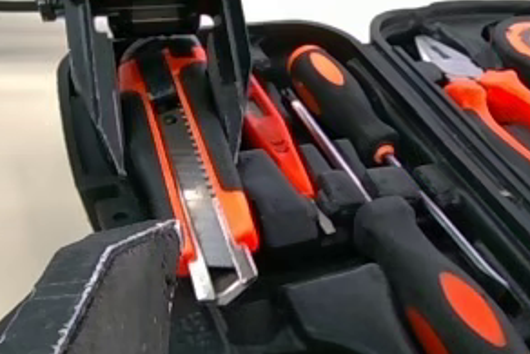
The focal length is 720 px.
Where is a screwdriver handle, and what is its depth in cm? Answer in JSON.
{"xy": [467, 336], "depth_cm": 21.3}
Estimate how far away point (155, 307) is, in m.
0.093
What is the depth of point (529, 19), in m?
0.405
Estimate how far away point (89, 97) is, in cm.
24.6
